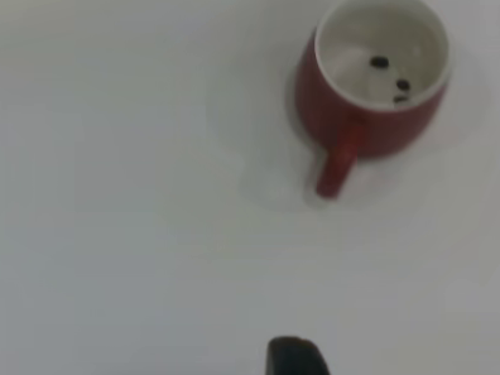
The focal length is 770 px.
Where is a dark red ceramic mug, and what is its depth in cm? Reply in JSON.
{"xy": [373, 80], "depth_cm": 53.0}
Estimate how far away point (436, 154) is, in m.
0.523
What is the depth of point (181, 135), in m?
0.544
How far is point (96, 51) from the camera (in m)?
0.567
